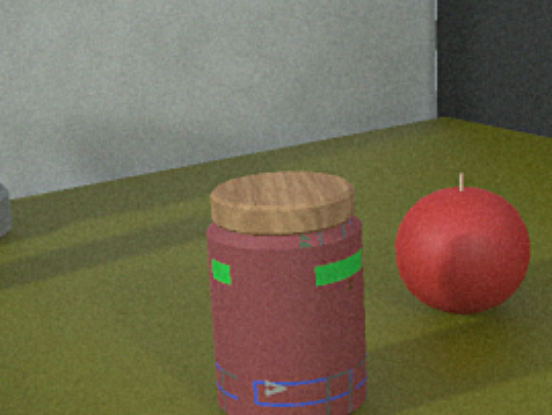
The jar @ column 288, row 300 has a depth from the camera of 59 cm.
The straight-line distance between the jar @ column 288, row 300 and the point at column 415, row 243 is 17 cm.
Of the point at column 464, row 237 and the point at column 499, row 409, the one nearer the lens is the point at column 499, row 409.
As far as I can tell, the point at column 208, row 309 is 80 cm from the camera.
The estimated depth of the point at column 415, row 243 from the camera is 74 cm.
The distance between the lens and the point at column 13, row 85 is 112 cm.
